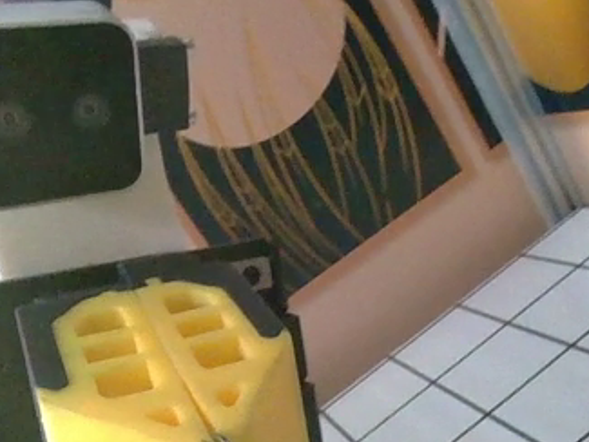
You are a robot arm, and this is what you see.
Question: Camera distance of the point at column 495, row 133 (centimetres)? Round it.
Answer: 90

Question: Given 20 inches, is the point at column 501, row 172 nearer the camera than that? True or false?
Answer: False

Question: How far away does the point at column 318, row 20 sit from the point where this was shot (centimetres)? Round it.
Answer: 82

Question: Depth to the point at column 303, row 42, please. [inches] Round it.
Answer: 32

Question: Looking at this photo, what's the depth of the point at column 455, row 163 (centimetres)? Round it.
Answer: 88

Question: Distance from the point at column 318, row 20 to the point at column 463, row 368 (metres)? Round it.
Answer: 0.41

